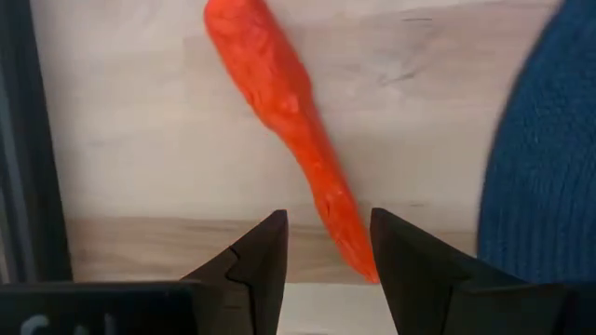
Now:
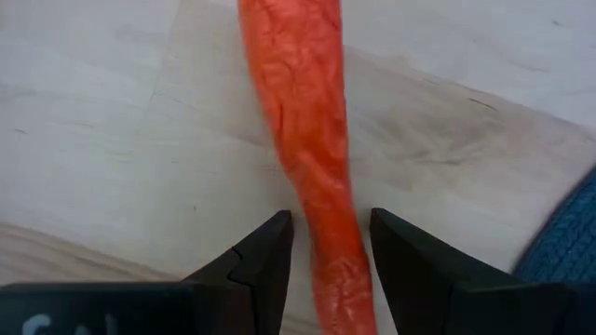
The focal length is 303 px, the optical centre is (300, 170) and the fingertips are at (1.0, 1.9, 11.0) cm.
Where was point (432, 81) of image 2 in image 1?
[370, 20]
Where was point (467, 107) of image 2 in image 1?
[403, 27]
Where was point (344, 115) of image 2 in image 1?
[299, 78]
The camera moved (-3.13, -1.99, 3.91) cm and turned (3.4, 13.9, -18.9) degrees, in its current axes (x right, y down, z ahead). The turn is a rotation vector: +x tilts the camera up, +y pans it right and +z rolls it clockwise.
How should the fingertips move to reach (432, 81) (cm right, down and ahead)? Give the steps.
Match in image 1: (370, 20)
Lens distortion: small
Corrected for the turn = (370, 20) rotated by (-3.4, -13.9, 18.9) degrees = (334, 64)
Disparity in x = 334 - 432 = -98 px
Pixels from centre = 334 - 300 = 34 px
Depth = (focal length · move right - pixels from centre · move ahead) / disparity = (303 · (-3.13) - 34 · 3.91) / (-98) = (-948.39 - 132.94) / (-98) = -1081.33 / (-98) = 11.0 cm
Right of the camera = (x - centre x) · depth / focal length = (432 - 300) · 11.0 / 303 = 4.8 cm
Down from the camera = (y - centre y) · depth / focal length = (81 - 170) · 11.0 / 303 = -3.2 cm
Offset = (right, down, depth) - fingertips = (4.8, -3.2, 11.0) - (1.0, 1.9, 11.0) = (3.8, -5.1, 0.0) cm
Would the fingertips close on that exact spot? no
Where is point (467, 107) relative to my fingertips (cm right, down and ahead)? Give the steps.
Match in image 1: (403, 27)
Lens distortion: small
Corrected for the turn = (403, 27) rotated by (-3.4, -13.9, 18.9) degrees = (359, 82)
Disparity in x = 359 - 467 = -108 px
Pixels from centre = 359 - 300 = 59 px
Depth = (focal length · move right - pixels from centre · move ahead) / disparity = (303 · (-3.13) - 59 · 3.91) / (-108) = (-948.39 - 230.69) / (-108) = -1179.08 / (-108) = 10.9 cm
Right of the camera = (x - centre x) · depth / focal length = (467 - 300) · 10.9 / 303 = 6.0 cm
Down from the camera = (y - centre y) · depth / focal length = (107 - 170) · 10.9 / 303 = -2.3 cm
Offset = (right, down, depth) - fingertips = (6.0, -2.3, 10.9) - (1.0, 1.9, 11.0) = (5.0, -4.2, -0.1) cm
Would the fingertips close on that exact spot? no
